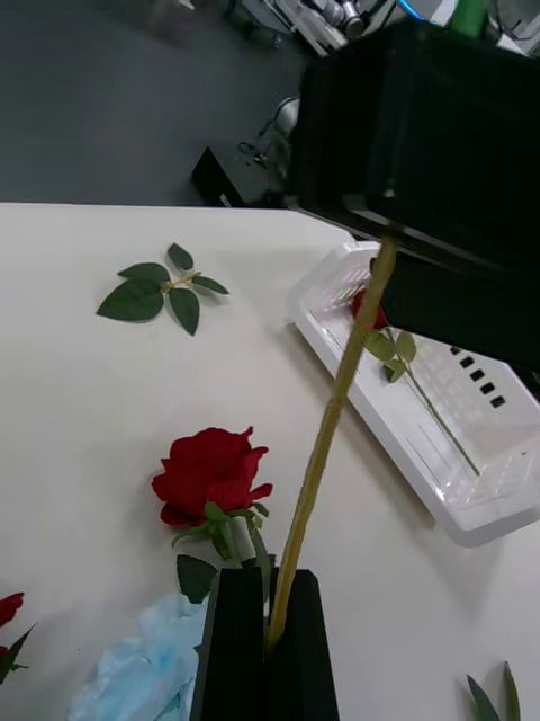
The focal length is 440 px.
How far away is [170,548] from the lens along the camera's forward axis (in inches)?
12.62

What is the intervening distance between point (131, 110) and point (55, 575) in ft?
8.137

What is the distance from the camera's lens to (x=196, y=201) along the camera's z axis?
6.957 ft

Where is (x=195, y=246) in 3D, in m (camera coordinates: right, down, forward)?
(-0.090, -0.143, 0.548)

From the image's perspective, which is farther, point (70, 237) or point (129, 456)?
point (70, 237)

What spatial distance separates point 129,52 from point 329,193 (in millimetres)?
3222

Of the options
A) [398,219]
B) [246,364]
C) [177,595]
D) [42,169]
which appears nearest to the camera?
[398,219]

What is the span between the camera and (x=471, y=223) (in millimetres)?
65

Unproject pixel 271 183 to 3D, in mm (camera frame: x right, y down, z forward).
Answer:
(20, -889, 2201)

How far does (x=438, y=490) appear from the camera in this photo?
0.491m

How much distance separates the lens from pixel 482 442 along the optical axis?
67.5cm

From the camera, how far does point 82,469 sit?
315 millimetres

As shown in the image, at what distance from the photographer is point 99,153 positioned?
187.4cm

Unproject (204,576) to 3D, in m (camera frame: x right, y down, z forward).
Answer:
(-0.046, 0.156, 0.317)

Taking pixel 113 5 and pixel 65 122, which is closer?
pixel 65 122

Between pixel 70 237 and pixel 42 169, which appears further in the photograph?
pixel 42 169

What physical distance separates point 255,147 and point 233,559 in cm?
293.8

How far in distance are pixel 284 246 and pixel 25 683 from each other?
59.5 cm

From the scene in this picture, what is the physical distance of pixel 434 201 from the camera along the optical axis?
63 millimetres

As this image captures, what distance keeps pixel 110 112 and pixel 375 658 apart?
7.965ft

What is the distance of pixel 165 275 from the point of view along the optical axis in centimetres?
47.4

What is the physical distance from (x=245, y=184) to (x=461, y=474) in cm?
181.1

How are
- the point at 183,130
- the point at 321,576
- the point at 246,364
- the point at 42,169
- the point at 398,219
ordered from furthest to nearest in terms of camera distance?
1. the point at 183,130
2. the point at 42,169
3. the point at 246,364
4. the point at 321,576
5. the point at 398,219
